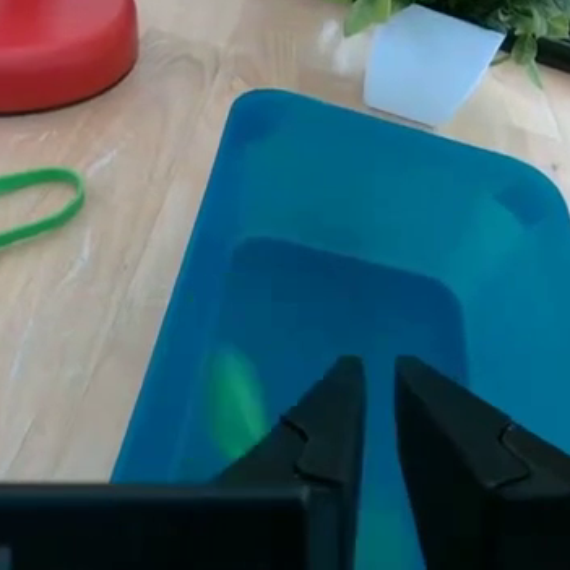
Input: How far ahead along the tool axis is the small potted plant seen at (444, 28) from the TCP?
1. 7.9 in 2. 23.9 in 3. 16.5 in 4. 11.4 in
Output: 1
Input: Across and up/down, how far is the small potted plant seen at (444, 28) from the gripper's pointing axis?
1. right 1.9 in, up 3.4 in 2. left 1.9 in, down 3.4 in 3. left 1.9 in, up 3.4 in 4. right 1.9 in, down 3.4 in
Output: 1
